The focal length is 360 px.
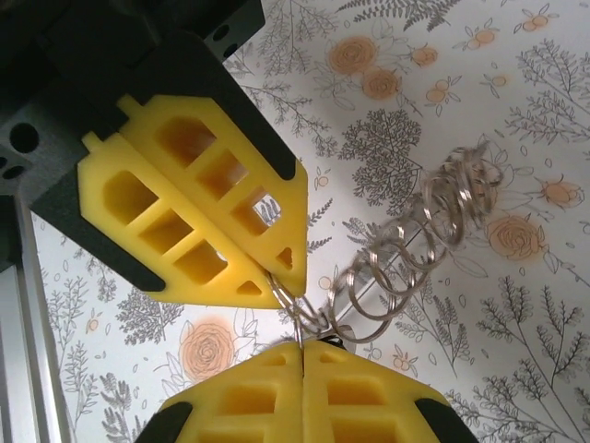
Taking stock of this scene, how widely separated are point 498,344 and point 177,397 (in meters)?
0.19

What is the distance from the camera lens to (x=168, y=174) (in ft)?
0.26

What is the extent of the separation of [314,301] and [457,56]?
0.21 meters

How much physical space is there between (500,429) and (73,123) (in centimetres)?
22.1

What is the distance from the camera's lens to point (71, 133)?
0.07m

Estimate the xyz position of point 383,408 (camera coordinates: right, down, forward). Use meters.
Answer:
(0.015, 0.032, 0.062)

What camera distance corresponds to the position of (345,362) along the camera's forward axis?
0.08 m

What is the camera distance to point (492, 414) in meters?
0.18

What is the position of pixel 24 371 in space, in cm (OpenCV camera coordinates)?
(-21.0, 11.5, 27.3)

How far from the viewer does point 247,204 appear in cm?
9.0

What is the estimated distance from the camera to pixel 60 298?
0.950 ft

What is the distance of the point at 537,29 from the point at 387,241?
19.2 centimetres

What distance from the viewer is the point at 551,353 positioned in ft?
0.60

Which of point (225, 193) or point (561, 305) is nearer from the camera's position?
point (225, 193)

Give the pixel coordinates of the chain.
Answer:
(415, 245)

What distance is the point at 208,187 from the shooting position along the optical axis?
0.277ft

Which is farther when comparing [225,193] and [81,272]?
[81,272]

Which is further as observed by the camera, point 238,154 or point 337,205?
point 337,205
